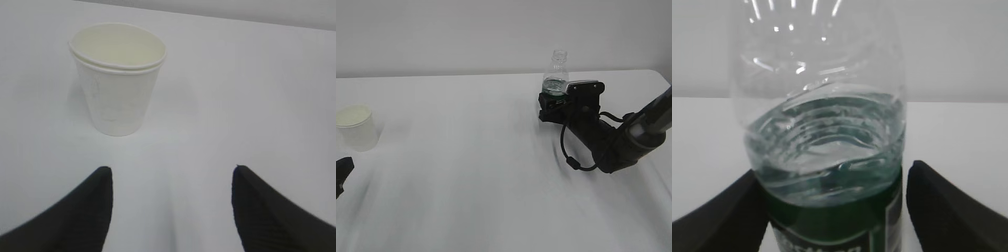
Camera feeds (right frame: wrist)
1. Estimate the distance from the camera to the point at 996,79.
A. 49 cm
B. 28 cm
B. 28 cm
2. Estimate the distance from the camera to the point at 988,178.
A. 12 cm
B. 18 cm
B. 18 cm
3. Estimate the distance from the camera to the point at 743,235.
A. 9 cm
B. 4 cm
A. 9 cm
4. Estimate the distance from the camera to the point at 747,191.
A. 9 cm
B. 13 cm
A. 9 cm
